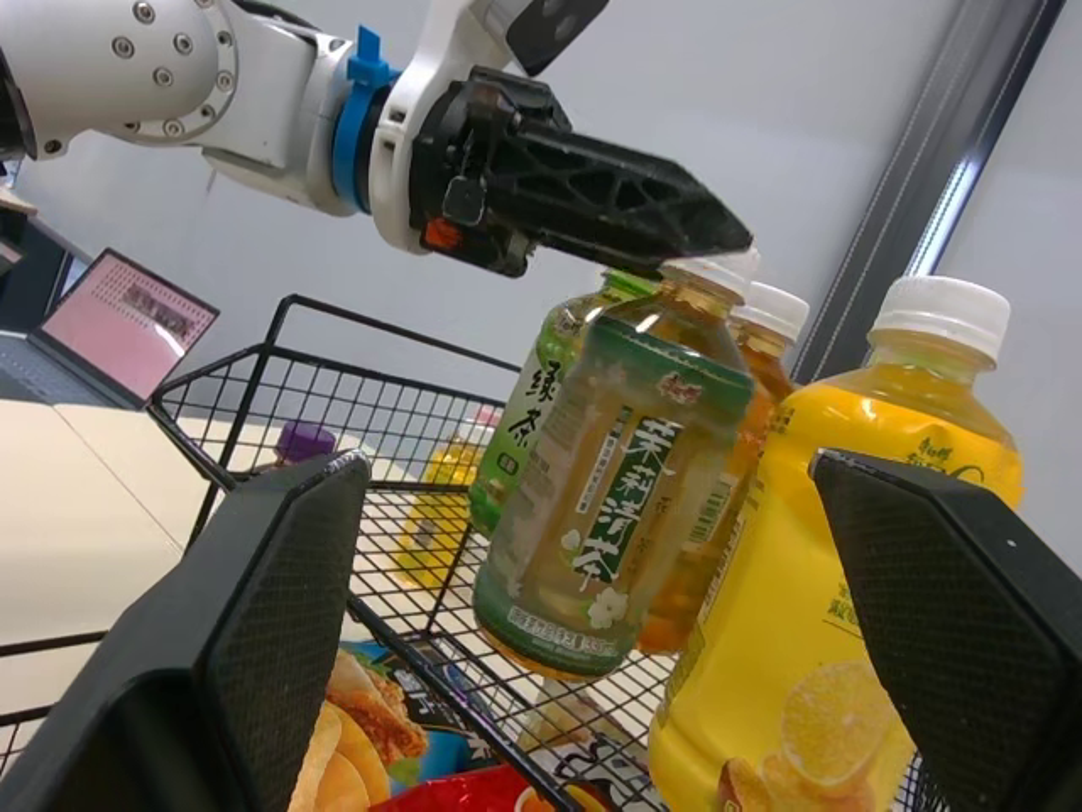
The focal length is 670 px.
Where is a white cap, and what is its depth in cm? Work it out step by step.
Pixel: (967, 313)
Edges: (884, 299), (1006, 327)
Span in the image = √((1006 − 884)² + (327 − 299)²) = 125 px
True span ≈ 3.4 cm
Distance = focal length × true span / span in the image = 670 × 3.4 / 125 = 18.2 cm
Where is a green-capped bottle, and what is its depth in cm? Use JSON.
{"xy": [558, 347], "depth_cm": 29.9}
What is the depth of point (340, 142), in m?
0.23
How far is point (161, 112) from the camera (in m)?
0.23
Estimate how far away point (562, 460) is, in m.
0.21
